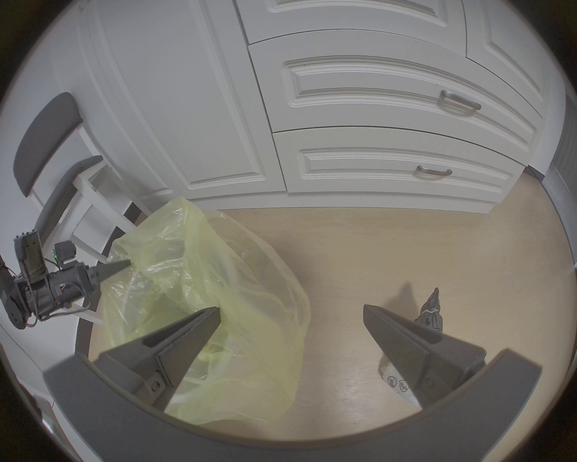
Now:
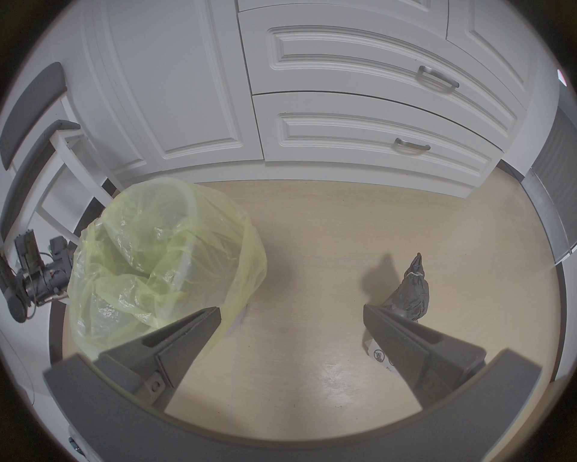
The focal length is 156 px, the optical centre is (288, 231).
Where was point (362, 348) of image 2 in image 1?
[378, 373]
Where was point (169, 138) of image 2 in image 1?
[194, 171]
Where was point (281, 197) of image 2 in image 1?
[304, 227]
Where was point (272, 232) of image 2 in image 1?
[296, 263]
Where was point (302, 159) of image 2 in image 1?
[323, 189]
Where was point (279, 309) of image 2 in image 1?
[304, 337]
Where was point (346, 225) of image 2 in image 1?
[368, 255]
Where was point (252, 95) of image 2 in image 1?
[273, 132]
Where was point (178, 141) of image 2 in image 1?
[202, 174]
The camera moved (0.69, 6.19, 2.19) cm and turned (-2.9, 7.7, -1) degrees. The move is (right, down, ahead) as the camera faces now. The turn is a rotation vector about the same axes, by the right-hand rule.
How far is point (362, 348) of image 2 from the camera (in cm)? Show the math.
In image 1: (378, 373)
Lens distortion: too large to triangulate
Depth ≈ 24.3 cm
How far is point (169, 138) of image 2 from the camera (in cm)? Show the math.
In image 1: (194, 171)
Lens distortion: too large to triangulate
Depth ≈ 35.1 cm
